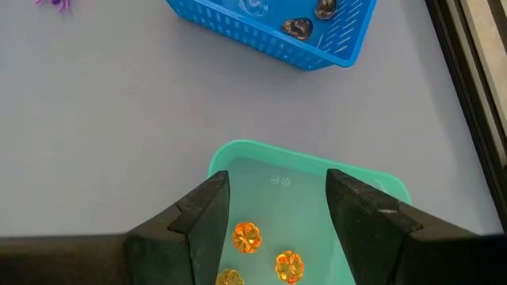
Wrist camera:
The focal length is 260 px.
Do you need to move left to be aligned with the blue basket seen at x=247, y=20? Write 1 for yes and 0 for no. 1
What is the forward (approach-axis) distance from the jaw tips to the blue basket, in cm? 8.5 centimetres
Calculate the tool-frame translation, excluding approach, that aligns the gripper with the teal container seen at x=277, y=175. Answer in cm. 1.0 centimetres right / 4.4 centimetres down
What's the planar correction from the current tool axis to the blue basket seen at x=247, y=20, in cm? 1.4 centimetres left / 7.2 centimetres up
